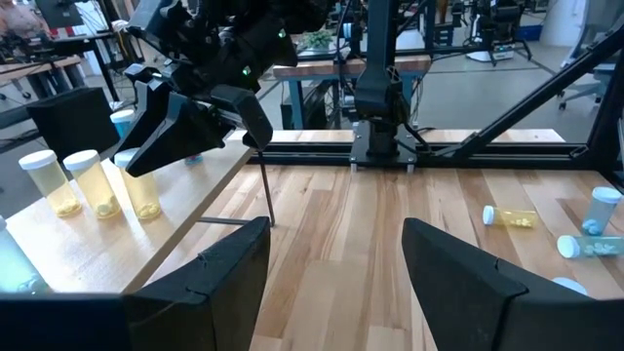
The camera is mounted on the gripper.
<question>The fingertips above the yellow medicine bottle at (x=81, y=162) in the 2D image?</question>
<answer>No.</answer>
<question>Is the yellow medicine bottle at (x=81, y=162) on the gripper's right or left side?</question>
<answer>Left.</answer>
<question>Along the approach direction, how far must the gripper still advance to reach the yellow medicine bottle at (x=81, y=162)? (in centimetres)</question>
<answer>16.1 cm.</answer>
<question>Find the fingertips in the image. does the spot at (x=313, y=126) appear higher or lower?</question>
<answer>Higher.</answer>
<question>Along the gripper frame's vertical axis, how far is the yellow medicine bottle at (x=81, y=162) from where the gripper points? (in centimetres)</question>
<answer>Down by 2.4 cm.</answer>
